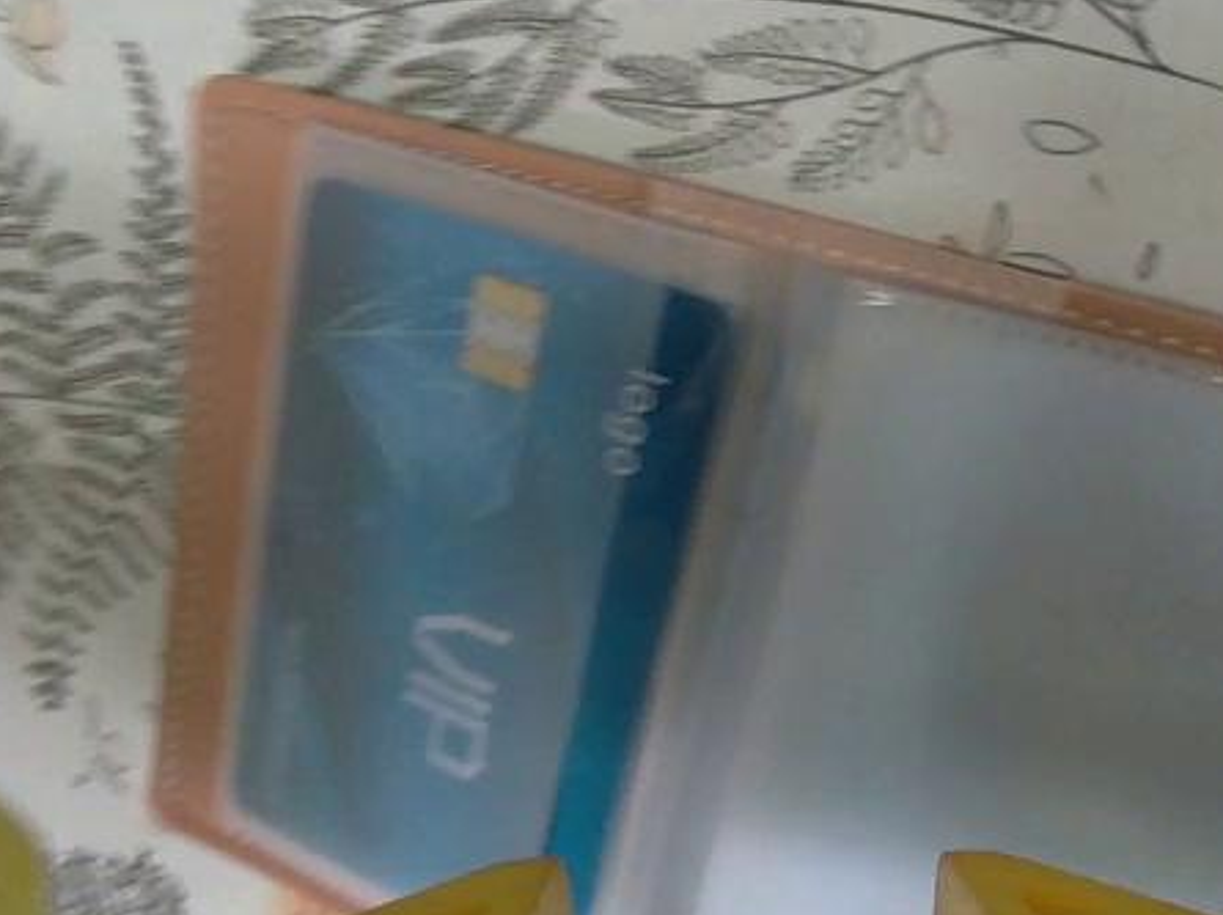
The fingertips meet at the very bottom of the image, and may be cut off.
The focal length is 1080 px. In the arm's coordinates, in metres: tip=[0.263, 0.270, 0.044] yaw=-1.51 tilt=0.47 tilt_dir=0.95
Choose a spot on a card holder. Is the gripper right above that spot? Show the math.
Card holder: at (1194, 611)
Spot straight below the gripper: (843, 788)
Offset right in the image ≈ 0.034 m
Offset up in the image ≈ 0.022 m
Image right, in the arm's axes = (cos(yaw), sin(yaw)) = (cos(-1.51), sin(-1.51)) = (0.061, -0.998)
Image up, in the arm's axes = (-sin(yaw), cos(yaw)) = (0.998, 0.061)
Move = offset right × image right + offset up × image up = 0.034 × (0.061, -0.998) + 0.022 × (0.998, 0.061) = (0.024, -0.033) m
Target = tip + move = (0.263, 0.270) + (0.024, -0.033) = (0.287, 0.237) m
Distance to move = √(0.024² + (-0.033)²) = 0.041 m
Lined up (within 0.02 m)? 0.041 ≥ 0.02, so no
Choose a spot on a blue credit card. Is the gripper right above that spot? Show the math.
Blue credit card: at (498, 413)
Spot straight below the gripper: (843, 788)
Offset right in the image ≈ -0.042 m
Offset up in the image ≈ 0.042 m
Image right, in the arm's axes = (cos(yaw), sin(yaw)) = (cos(-1.51), sin(-1.51)) = (0.061, -0.998)
Image up, in the arm's axes = (-sin(yaw), cos(yaw)) = (0.998, 0.061)
Move = offset right × image right + offset up × image up = -0.042 × (0.061, -0.998) + 0.042 × (0.998, 0.061) = (0.039, 0.044) m
Target = tip + move = (0.263, 0.270) + (0.039, 0.044) = (0.302, 0.314) m
Distance to move = √(0.039² + 0.044²) = 0.059 m
Lined up (within 0.02 m)? 0.059 ≥ 0.02, so no
